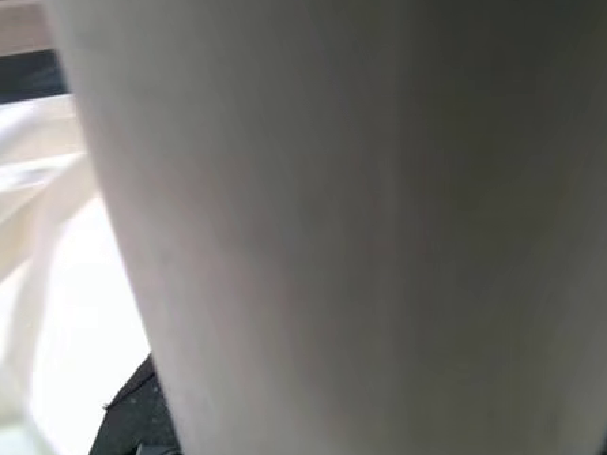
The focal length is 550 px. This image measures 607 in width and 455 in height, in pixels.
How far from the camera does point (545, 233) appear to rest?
0.150 feet

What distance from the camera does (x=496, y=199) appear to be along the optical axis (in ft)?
0.144

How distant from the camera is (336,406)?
5.6 centimetres

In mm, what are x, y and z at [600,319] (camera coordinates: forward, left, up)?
(53, -28, -9)

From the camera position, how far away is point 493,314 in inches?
1.90

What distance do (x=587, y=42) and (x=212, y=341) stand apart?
0.042m

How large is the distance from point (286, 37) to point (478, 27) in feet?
0.047

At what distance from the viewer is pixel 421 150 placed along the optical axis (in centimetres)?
4.3

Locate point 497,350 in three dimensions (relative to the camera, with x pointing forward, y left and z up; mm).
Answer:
(51, -18, -11)

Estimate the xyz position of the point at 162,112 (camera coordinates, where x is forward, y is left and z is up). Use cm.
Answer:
(4.6, 1.2, 1.0)

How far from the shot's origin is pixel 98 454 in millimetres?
64

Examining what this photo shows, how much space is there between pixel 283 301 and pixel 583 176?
0.089ft

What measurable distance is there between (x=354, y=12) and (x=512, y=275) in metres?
0.025

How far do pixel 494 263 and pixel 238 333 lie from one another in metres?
0.025

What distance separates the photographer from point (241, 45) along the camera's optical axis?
0.042 meters

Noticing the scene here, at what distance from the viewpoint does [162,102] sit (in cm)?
4.6

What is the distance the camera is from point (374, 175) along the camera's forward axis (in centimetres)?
4.4
